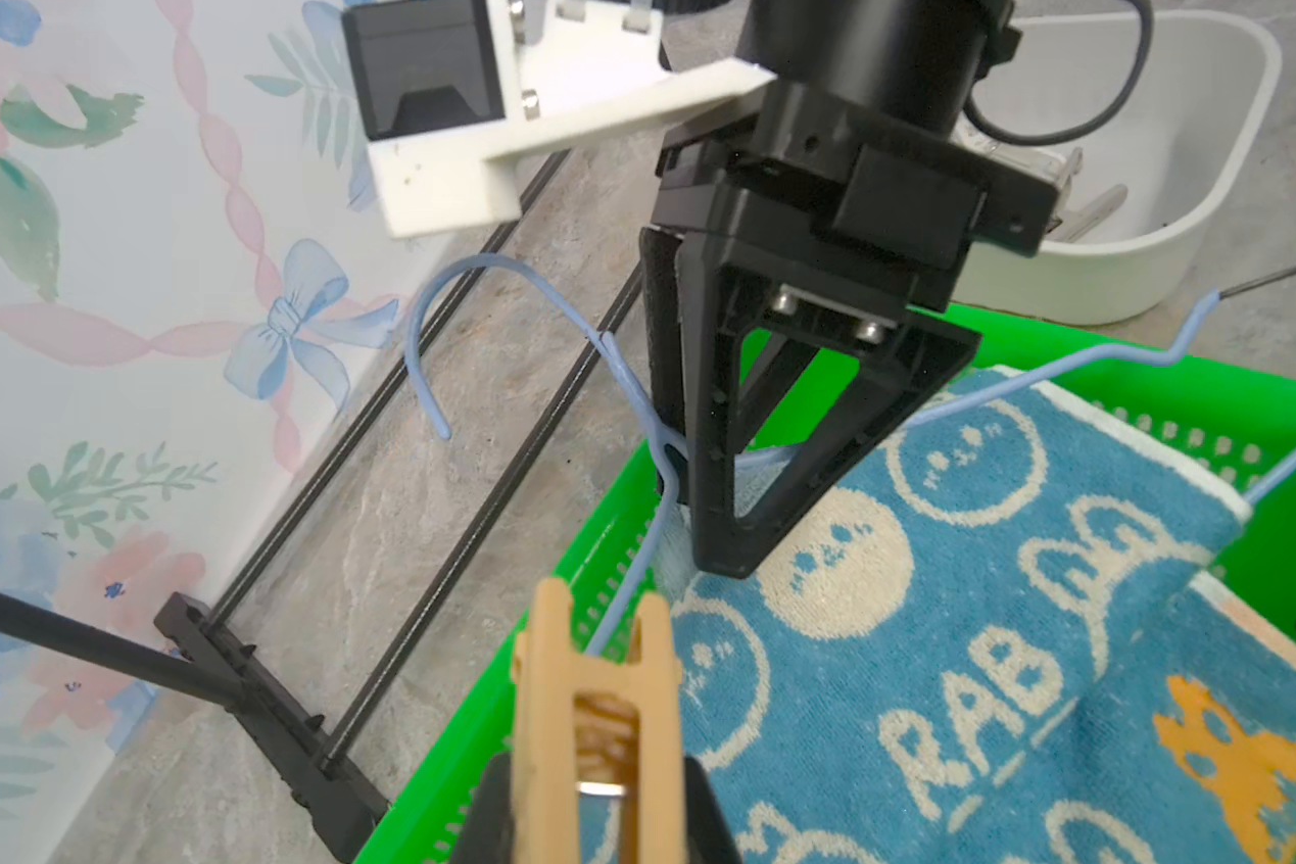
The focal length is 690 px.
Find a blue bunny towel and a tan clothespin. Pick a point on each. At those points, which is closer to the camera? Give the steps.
Blue bunny towel: at (1013, 741), depth ≈ 18.6 cm
Tan clothespin: at (598, 724), depth ≈ 8.7 cm
Comparison: 8.7 < 18.6
Closer: tan clothespin
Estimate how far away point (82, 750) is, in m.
0.515
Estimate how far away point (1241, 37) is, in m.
0.339
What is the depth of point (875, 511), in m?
0.232
